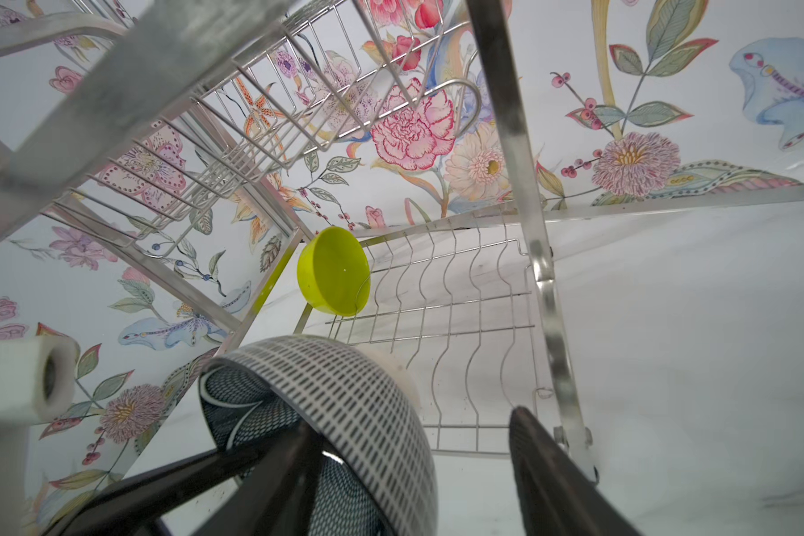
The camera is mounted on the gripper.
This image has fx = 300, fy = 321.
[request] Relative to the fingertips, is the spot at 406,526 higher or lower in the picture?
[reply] Lower
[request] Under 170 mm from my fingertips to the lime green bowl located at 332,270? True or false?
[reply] False
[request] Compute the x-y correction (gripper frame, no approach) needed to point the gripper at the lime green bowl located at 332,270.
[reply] Left: 104 mm and down: 114 mm
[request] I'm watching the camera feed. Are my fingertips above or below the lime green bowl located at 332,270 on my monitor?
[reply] Below
